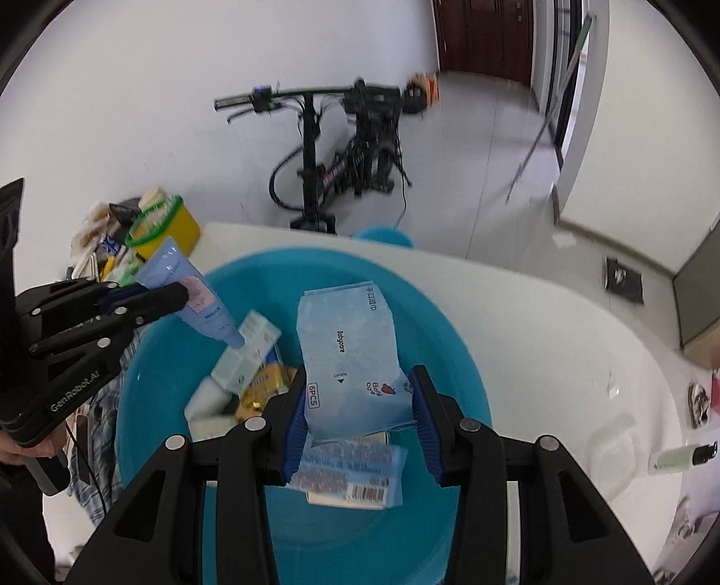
To help a person at the camera spot the soft lilac tube, should I tell them it's right or left of the pale blue wipes pack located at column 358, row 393? Return JSON. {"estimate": "left"}
Which side of the soft lilac tube needs a block so the pale blue wipes pack can't slide sideways into it, left or right, from the camera's view? Return JSON. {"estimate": "right"}
Would it be a mistake to say the soft lilac tube is farther from the camera than the pale blue wipes pack? Return JSON. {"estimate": "no"}
Comparing closeness to the camera, which of these claims is a mistake: the soft lilac tube is nearer or the pale blue wipes pack is nearer? Return JSON. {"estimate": "the soft lilac tube is nearer"}
